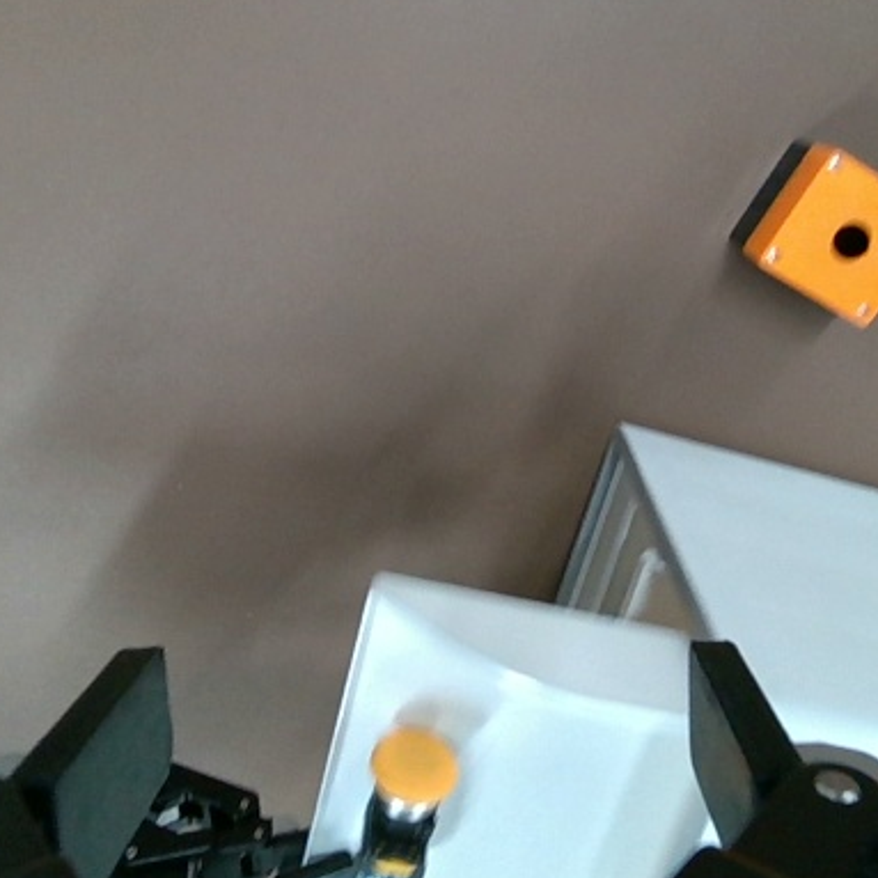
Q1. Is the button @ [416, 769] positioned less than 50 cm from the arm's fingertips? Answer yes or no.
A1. Yes.

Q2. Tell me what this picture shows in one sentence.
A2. Black gripper fingers reach in over a brownish-grey surface that holds a white drawer-like container with an orange-topped item inside, a white box-like unit beside it, and an orange and black box with a hole.

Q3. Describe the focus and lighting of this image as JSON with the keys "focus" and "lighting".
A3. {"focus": "slightly soft", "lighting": "uneven, with soft shadows on the brownish-grey surface"}

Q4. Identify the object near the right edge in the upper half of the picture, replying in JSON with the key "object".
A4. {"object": "orange and black box with a round dark hole in its face"}

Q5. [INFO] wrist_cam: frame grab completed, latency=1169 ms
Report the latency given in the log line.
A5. The logged latency is 1169 ms.

